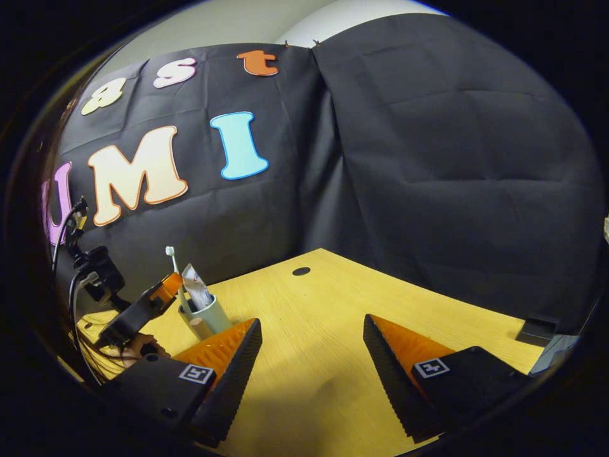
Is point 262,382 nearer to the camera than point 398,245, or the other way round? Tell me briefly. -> Point 262,382 is in front.
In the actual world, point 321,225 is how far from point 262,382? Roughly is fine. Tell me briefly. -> I get 69 cm.
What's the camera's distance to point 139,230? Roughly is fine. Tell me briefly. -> I'd say 50 cm.
